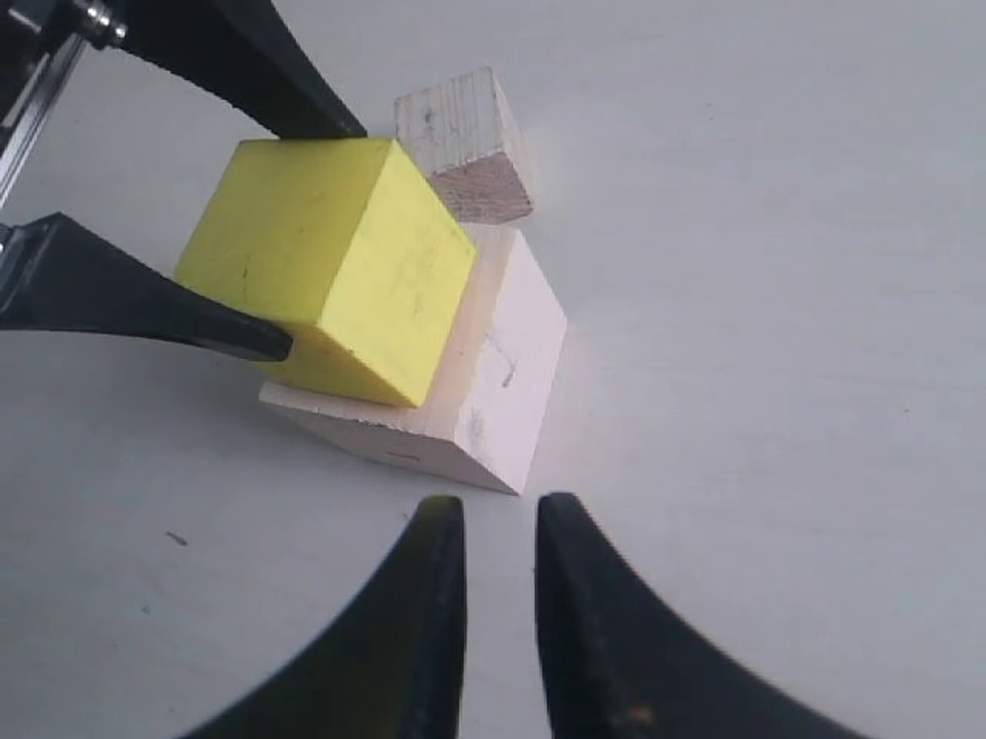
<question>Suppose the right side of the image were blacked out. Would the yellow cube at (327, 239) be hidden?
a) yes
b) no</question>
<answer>b</answer>
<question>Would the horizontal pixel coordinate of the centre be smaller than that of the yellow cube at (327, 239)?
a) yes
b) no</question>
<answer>b</answer>
